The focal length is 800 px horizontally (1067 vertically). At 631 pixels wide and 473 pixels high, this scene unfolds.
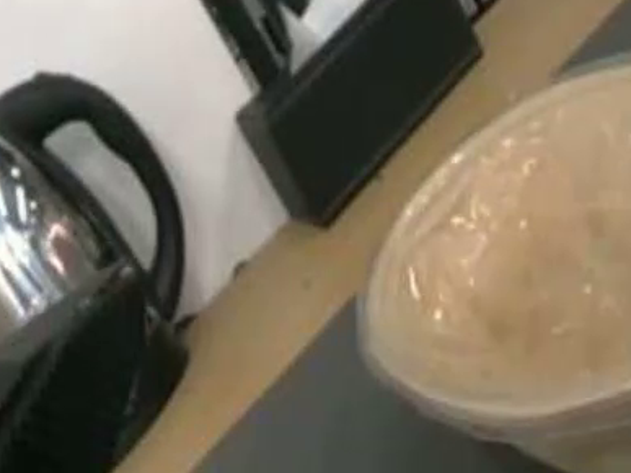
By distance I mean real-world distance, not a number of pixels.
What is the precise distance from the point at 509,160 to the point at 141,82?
0.49m

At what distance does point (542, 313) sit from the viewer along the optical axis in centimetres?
31.3

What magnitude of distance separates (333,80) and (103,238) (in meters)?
0.21

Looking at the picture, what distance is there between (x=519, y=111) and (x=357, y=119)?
0.34m

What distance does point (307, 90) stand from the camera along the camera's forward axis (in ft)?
2.20

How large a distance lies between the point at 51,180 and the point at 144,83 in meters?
0.13

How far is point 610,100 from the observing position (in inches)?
12.31

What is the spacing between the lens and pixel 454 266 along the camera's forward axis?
33.8 cm

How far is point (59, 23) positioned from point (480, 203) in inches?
20.20

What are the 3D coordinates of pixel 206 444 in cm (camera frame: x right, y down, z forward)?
(-7.1, 10.4, 54.8)

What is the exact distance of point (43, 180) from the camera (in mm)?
651

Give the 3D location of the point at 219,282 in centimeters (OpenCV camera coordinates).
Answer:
(-9.1, 3.4, 79.4)

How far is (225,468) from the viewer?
0.50 meters

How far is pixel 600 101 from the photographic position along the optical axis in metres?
0.32

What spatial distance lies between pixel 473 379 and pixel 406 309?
62 millimetres

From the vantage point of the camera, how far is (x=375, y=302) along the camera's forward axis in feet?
1.07

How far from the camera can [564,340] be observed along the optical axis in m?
0.30

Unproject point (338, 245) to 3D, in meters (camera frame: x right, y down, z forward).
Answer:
(0.021, 0.005, 0.637)
